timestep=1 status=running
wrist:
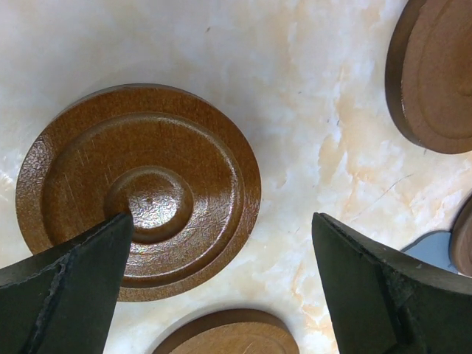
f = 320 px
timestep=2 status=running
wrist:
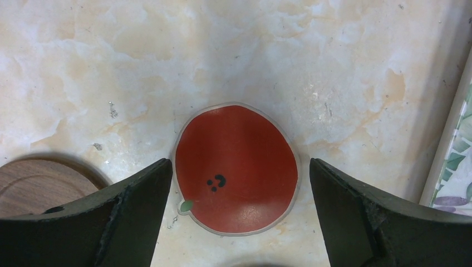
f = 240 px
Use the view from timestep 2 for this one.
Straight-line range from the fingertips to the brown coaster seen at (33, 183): 13.0 cm.
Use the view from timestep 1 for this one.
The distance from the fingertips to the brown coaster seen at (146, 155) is 4.4 cm.
